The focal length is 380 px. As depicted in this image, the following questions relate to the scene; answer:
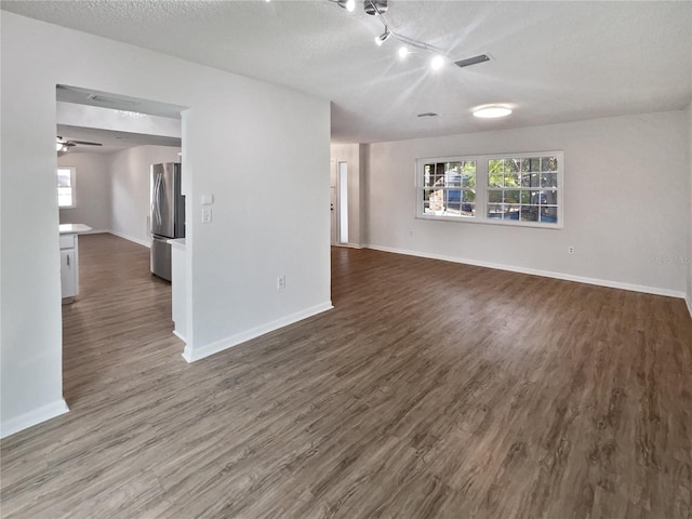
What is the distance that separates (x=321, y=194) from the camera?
13.8ft

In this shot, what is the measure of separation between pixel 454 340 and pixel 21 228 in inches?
131

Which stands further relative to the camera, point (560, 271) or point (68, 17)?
point (560, 271)

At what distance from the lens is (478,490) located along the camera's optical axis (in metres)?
1.77

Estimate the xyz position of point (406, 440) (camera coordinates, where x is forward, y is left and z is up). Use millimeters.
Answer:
(2125, -336, -1014)

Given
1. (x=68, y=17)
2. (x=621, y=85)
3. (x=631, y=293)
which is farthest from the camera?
(x=631, y=293)

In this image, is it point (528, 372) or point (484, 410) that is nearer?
point (484, 410)

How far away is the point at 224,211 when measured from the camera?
3270mm

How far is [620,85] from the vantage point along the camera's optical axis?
3.65 m

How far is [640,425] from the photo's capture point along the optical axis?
2260 mm

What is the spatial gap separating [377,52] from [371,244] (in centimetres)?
604

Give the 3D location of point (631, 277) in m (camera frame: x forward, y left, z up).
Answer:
(5.27, -3.97, -0.25)

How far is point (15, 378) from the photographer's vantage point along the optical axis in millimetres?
2240

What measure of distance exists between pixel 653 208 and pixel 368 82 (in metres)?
4.25

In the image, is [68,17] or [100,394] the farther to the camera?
[100,394]

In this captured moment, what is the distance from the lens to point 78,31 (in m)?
2.37

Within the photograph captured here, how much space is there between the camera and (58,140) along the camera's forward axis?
753cm

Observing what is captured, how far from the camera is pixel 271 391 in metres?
2.64

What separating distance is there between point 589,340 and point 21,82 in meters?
4.69

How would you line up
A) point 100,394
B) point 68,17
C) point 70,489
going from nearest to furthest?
point 70,489
point 68,17
point 100,394

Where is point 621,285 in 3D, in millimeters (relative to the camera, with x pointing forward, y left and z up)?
(5355, -3883, -374)

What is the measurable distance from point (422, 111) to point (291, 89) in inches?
77.8

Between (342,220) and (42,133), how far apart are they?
726 cm
